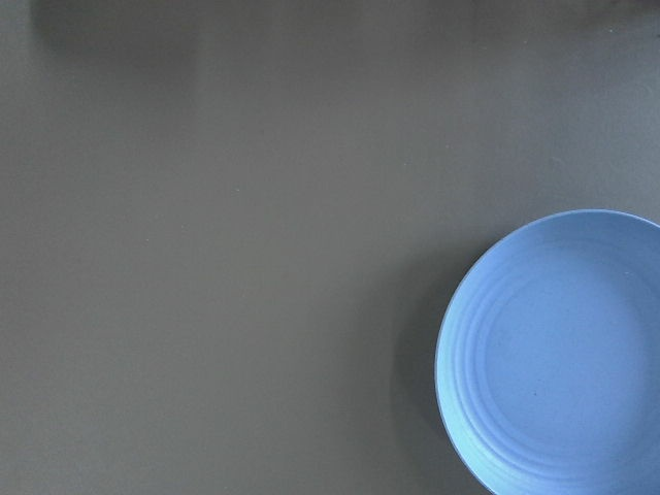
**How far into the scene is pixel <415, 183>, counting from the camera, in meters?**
Roughly 0.359 m from the viewpoint.

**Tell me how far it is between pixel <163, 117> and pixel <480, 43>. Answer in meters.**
They're about 0.242 m apart.

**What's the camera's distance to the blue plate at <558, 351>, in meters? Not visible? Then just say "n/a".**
It's roughly 0.364 m from the lens.

